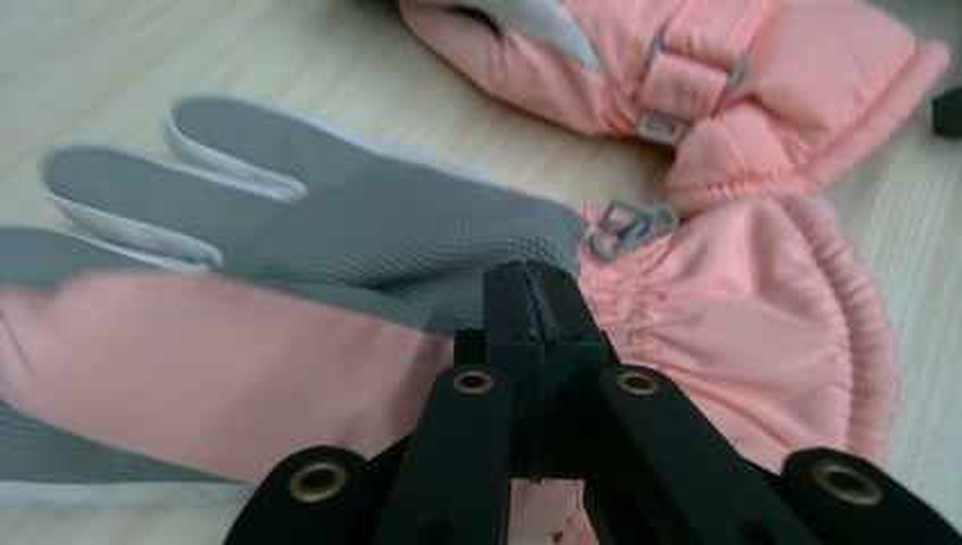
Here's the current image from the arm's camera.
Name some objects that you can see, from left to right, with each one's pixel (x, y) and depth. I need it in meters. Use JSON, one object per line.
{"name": "pink and gray glove", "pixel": [305, 284], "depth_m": 0.144}
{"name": "black plastic part", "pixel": [450, 487], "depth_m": 0.066}
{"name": "pink and gray glove", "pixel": [754, 98], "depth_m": 0.134}

